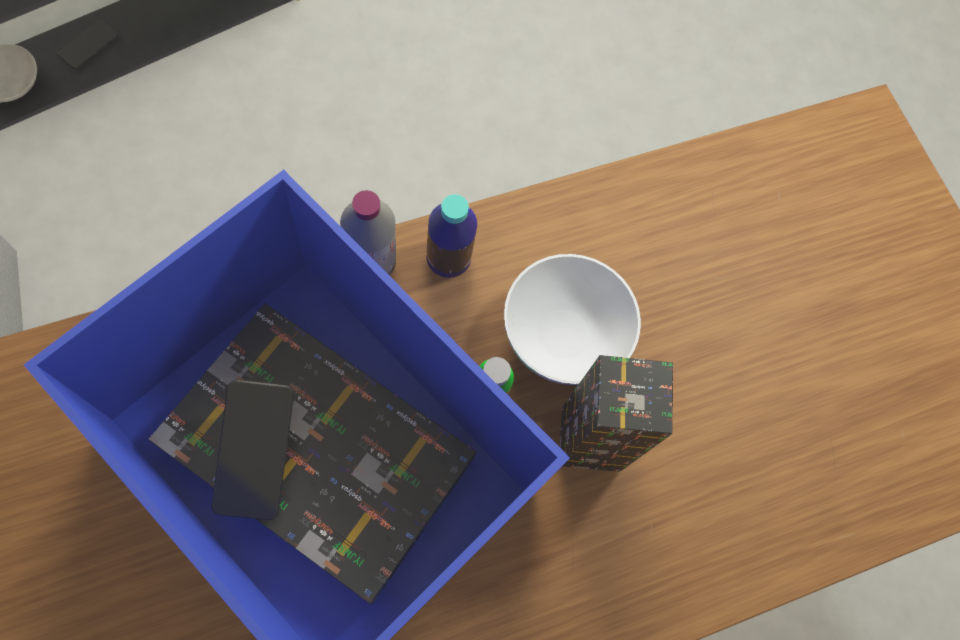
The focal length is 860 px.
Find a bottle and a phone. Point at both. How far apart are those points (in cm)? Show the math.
Bottle: pixel (451, 237), depth ≈ 97.6 cm
Phone: pixel (252, 450), depth ≈ 88.9 cm
Difference across the image ≈ 30.6 cm
Depth difference = 97.6 - 88.9 = 8.7 cm
Total distance = √(difference across the image² + depth difference²) = √(30.6² + 8.7²) = 31.8 cm
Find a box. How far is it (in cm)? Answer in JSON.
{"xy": [617, 413], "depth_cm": 81.3}
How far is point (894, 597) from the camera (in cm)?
185.1
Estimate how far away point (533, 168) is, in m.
2.133
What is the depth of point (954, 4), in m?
2.428
